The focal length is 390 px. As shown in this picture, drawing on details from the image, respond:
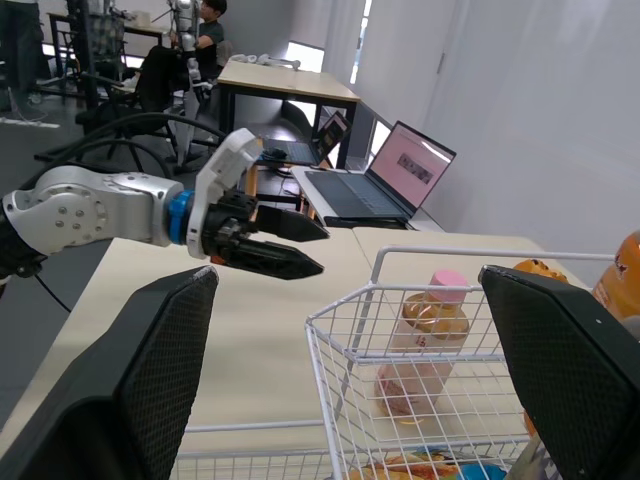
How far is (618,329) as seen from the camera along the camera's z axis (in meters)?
0.066

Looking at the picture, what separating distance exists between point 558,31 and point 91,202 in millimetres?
1050

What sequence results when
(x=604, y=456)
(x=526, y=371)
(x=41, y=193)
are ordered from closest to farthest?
(x=604, y=456) < (x=526, y=371) < (x=41, y=193)

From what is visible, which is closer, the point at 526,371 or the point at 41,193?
the point at 526,371

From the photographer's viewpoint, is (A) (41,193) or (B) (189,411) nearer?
(B) (189,411)

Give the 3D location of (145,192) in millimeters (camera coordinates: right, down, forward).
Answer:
(-151, -46, 340)

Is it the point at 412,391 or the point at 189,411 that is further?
the point at 412,391

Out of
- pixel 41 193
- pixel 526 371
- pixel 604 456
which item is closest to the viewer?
pixel 604 456

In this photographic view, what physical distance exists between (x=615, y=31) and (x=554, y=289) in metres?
0.998

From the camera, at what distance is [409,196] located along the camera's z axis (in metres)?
1.153

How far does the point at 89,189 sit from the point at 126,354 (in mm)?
313

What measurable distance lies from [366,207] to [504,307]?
1.039 metres

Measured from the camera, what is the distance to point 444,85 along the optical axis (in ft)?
4.294

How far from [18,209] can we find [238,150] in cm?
18.0

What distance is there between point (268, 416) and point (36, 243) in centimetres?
24.9

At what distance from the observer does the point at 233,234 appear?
1.078ft

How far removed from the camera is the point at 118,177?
349 mm

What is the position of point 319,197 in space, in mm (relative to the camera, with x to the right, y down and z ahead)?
(3, -138, 1134)

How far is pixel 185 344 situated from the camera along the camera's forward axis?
0.256ft

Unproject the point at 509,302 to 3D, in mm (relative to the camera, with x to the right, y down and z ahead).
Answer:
(45, 13, 90)

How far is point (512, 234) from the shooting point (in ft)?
3.267

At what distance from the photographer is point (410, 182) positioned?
117.5cm

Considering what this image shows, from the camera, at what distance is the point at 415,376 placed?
352 mm
